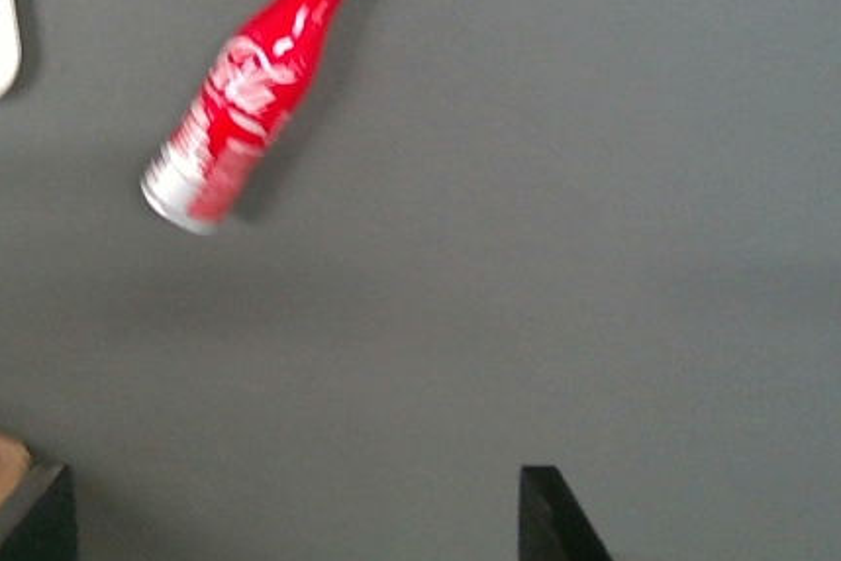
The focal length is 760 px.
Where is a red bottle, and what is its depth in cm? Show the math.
Pixel: (259, 77)
Edge pixels: (217, 56), (295, 105)
Apparent span = √((295 - 217)² + (105 - 56)²) = 92 px
Physical span ≈ 5.1 cm
Depth = focal length × physical span / apparent span = 760 × 5.1 / 92 = 42.1 cm
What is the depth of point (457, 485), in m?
0.54
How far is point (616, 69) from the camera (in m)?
0.45
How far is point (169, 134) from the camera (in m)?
0.48
